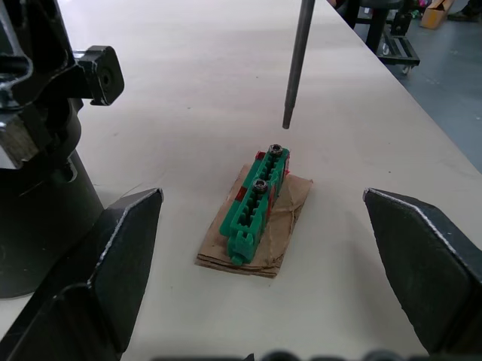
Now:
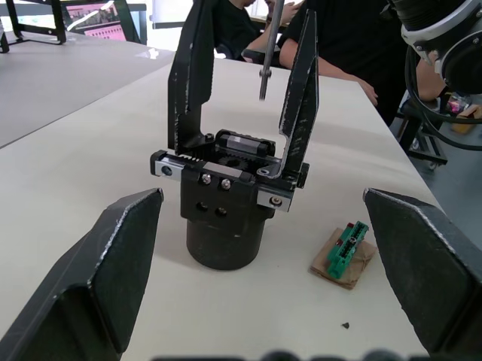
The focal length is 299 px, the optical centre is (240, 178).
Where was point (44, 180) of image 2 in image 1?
out of view
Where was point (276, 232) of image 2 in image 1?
hidden
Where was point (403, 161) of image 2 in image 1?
[360, 49]
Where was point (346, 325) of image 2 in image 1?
out of view
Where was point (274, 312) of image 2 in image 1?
out of view
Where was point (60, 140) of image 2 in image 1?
out of view
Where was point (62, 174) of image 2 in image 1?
out of view
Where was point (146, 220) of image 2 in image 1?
on the gripper
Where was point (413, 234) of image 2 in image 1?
on the gripper
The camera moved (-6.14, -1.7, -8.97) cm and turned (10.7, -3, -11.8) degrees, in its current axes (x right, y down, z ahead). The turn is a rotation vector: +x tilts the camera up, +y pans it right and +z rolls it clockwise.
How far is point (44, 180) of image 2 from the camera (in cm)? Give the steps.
In image 1: out of view, so can't triangulate
Estimated depth: about 22.2 cm
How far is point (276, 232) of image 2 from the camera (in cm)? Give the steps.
In image 1: hidden, so can't triangulate
Estimated depth: about 21.0 cm
